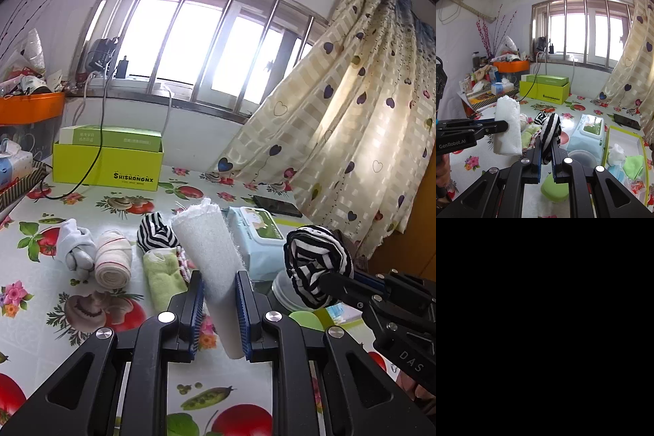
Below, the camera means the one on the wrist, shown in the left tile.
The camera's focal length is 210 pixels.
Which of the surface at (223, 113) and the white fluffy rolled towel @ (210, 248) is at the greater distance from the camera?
The surface at (223, 113)
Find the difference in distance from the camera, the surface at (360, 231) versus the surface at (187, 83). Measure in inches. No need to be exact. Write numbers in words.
Nine inches
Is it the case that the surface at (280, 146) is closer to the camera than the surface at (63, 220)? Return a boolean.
False
